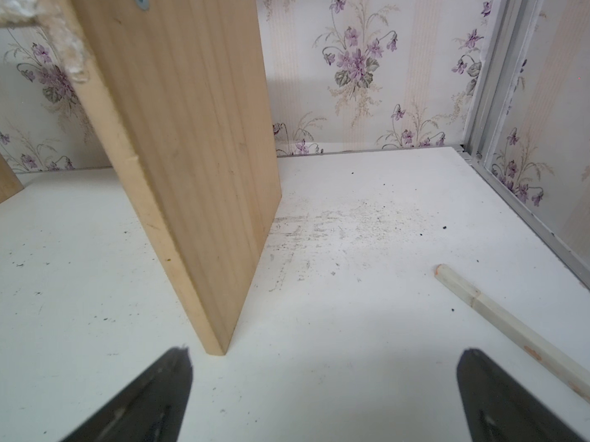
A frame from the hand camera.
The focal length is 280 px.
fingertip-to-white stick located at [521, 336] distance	19 cm
